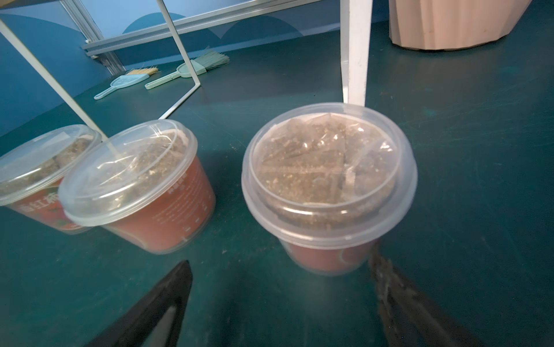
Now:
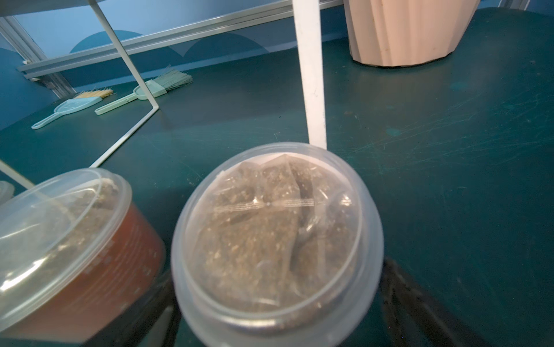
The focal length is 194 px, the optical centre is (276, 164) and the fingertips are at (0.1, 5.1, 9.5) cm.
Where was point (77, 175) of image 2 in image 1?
[155, 124]
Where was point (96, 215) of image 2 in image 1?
[173, 155]
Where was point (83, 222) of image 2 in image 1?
[164, 158]
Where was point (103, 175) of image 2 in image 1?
[178, 126]
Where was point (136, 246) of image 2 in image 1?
[198, 184]
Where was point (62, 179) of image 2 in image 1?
[141, 129]
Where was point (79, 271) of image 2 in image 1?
[165, 190]
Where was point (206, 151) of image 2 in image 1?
[245, 122]
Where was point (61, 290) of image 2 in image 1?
[154, 200]
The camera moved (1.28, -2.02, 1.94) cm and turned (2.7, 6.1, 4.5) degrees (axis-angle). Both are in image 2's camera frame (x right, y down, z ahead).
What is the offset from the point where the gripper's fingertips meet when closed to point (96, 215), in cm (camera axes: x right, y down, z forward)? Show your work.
Same point in image 1: (173, 155)
Lens distortion: small
Corrected for the turn = (173, 155) rotated by (-2.7, -6.1, -4.5) degrees = (145, 173)
Parallax in x = 145 - 96 = 49 px
Pixels from centre = 145 - 276 = -131 px
Depth = (focal length · move right - pixels from centre · move ahead) / parallax = (194 · 1.28 - (-131) · 1.94) / 49 = (248.32 - (-254.14)) / 49 = 502.46 / 49 = 10.3 cm
Right of the camera ≈ -9.6 cm
Down from the camera ≈ 2.5 cm
Offset = (right, down, depth) - fingertips = (-9.6, 2.5, 10.3) - (0.1, 5.1, 9.5) = (-9.7, -2.6, 0.8) cm
Would the fingertips close on that exact spot? no
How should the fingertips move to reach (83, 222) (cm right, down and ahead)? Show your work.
Same point in image 1: (164, 158)
Lens distortion: small
Corrected for the turn = (164, 158) rotated by (-2.7, -6.1, -4.5) degrees = (135, 177)
Parallax in x = 135 - 83 = 52 px
Pixels from centre = 135 - 276 = -141 px
Depth = (focal length · move right - pixels from centre · move ahead) / parallax = (194 · 1.28 - (-141) · 1.94) / 52 = (248.32 - (-273.54)) / 52 = 521.86 / 52 = 10.0 cm
Right of the camera ≈ -10.0 cm
Down from the camera ≈ 2.8 cm
Offset = (right, down, depth) - fingertips = (-10.0, 2.8, 10.0) - (0.1, 5.1, 9.5) = (-10.1, -2.3, 0.5) cm
Would the fingertips close on that exact spot? no
